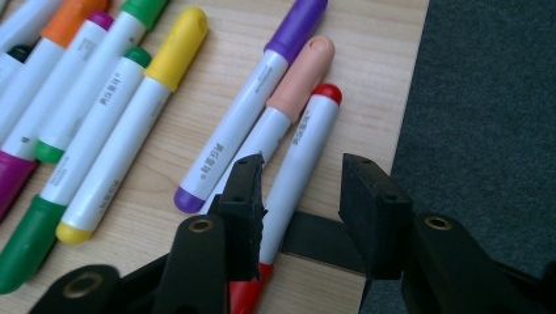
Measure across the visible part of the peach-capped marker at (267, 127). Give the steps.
Physical size ~ 1.4 cm
Endpoints: (257, 120), (281, 136)
Size in the image = sqrt((281 - 257)**2 + (136 - 120)**2) = 29 px
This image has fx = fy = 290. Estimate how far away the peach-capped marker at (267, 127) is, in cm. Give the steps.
Depth = focal length * physical size / size in the image = 290 * 1.4 / 29 = 14.0 cm
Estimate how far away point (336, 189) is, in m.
0.14
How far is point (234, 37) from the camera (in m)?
0.16
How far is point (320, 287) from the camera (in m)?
0.14
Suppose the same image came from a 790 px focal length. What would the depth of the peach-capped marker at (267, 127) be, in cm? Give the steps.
Depth = focal length * physical size / size in the image = 790 * 1.4 / 29 = 38.1 cm
